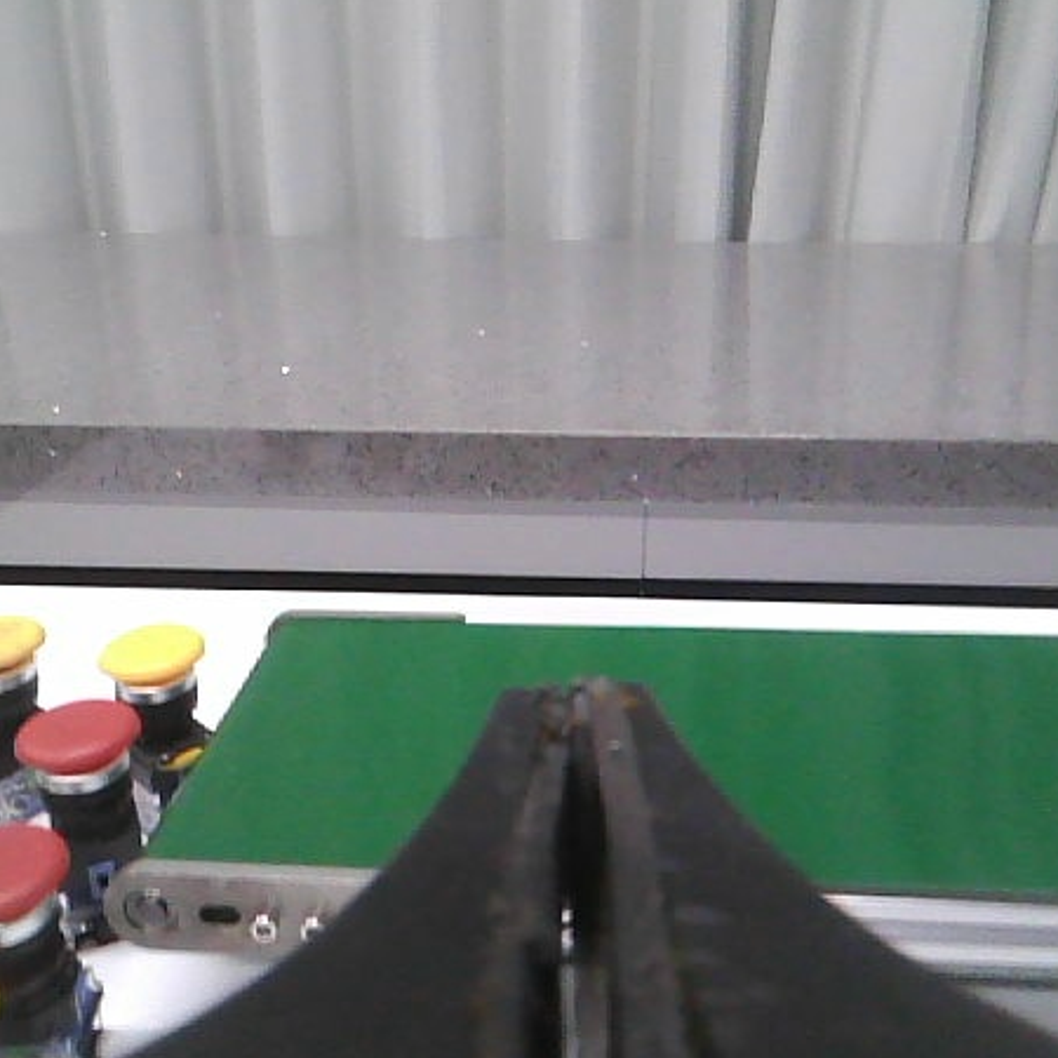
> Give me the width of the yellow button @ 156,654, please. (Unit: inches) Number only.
1.4
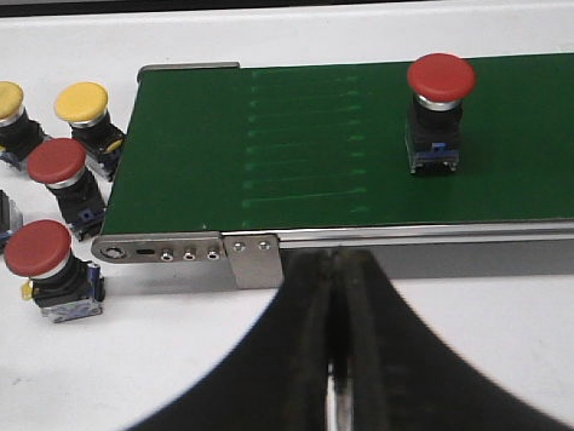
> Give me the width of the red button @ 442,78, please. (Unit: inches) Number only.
1.5
